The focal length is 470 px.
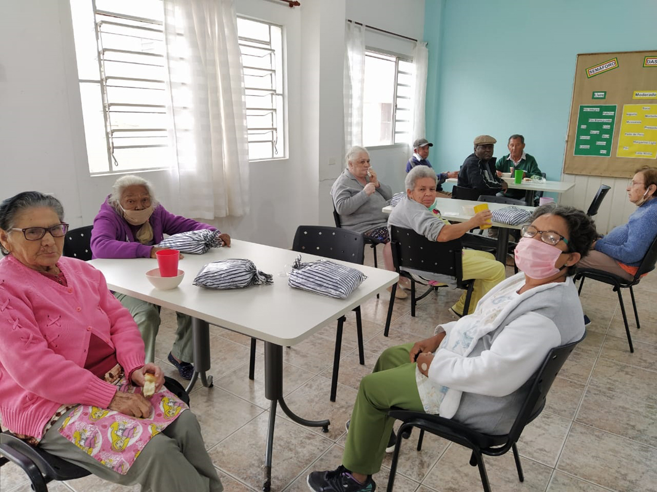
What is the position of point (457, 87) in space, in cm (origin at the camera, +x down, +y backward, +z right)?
(-230, -675, 187)

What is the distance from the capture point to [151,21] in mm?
3461

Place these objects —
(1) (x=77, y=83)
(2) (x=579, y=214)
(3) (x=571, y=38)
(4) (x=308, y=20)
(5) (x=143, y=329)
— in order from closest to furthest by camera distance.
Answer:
(2) (x=579, y=214) → (5) (x=143, y=329) → (1) (x=77, y=83) → (4) (x=308, y=20) → (3) (x=571, y=38)

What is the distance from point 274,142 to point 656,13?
4564mm

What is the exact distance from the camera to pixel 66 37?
9.69ft

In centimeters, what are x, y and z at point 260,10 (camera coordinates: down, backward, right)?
(-215, -426, -62)

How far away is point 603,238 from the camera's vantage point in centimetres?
304

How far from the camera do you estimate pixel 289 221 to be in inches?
199

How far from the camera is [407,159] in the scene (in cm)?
703

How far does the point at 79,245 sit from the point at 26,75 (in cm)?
117

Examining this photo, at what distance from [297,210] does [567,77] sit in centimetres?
387

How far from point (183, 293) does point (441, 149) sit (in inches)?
236

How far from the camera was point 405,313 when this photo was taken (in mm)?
3408

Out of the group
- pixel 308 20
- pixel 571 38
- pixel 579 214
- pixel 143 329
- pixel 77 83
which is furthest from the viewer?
pixel 571 38

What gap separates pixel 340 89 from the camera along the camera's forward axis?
500 centimetres

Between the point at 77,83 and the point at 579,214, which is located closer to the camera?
the point at 579,214

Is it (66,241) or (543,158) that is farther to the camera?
(543,158)

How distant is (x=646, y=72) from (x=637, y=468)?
17.0 feet

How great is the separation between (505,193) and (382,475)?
4173 millimetres

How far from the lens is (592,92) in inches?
227

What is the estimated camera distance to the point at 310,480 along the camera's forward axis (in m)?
1.74

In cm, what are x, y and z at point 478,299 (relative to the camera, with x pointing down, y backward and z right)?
(35, -309, 99)
